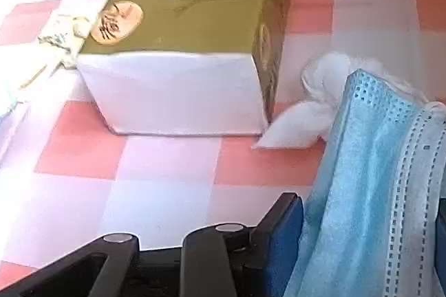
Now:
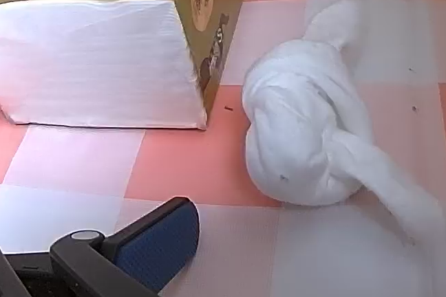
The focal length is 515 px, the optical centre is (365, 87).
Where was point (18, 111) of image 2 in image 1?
[121, 125]
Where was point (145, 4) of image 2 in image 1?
[231, 57]
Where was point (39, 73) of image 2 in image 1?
[144, 100]
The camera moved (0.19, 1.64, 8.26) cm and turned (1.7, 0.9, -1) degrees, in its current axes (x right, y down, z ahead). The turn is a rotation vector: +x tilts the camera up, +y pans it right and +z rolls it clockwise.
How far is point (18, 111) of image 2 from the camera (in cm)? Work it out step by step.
Match in image 1: (121, 125)
Lens distortion: too large to triangulate
Depth by eye ~ 17.1 cm
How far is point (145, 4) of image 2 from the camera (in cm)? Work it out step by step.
Match in image 1: (231, 57)
Lens distortion: too large to triangulate
Depth by eye ~ 14.1 cm
